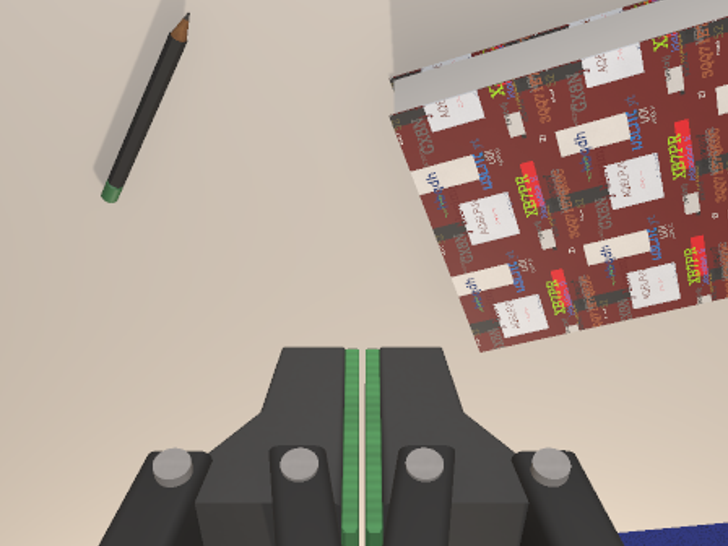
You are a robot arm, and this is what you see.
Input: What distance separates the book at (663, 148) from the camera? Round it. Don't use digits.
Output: thirty-eight centimetres
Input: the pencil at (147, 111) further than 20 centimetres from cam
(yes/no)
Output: yes
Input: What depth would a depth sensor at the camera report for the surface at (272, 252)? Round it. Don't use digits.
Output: forty-seven centimetres
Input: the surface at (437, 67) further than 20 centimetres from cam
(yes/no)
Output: yes
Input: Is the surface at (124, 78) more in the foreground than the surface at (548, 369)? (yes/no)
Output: yes
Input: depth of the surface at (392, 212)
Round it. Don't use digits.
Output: forty-four centimetres
